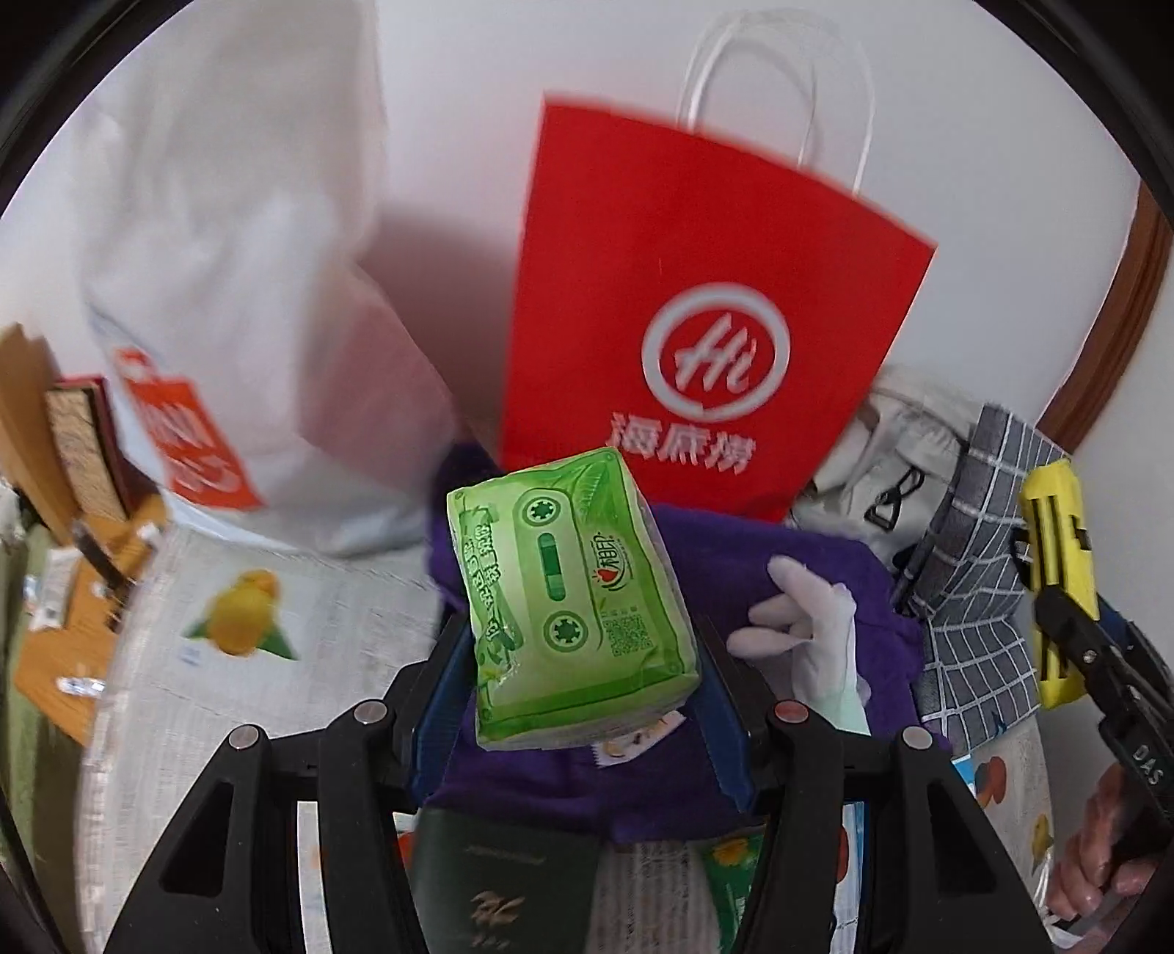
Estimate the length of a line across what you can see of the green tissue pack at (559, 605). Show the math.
Real size ≈ 5.0 cm
Endpoints: (473, 629), (674, 574)
Size in pixels = √((674 − 473)² + (629 − 574)²) = 208 px
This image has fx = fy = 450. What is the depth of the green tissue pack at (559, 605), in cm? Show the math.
Depth = focal length × real size ÷ size in pixels = 450 × 5.0 ÷ 208 = 10.8 cm
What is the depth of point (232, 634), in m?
0.220
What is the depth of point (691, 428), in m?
0.270
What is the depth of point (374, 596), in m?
0.266
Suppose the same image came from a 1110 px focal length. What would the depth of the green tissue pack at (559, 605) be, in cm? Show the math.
Depth = focal length × real size ÷ size in pixels = 1110 × 5.0 ÷ 208 = 26.7 cm
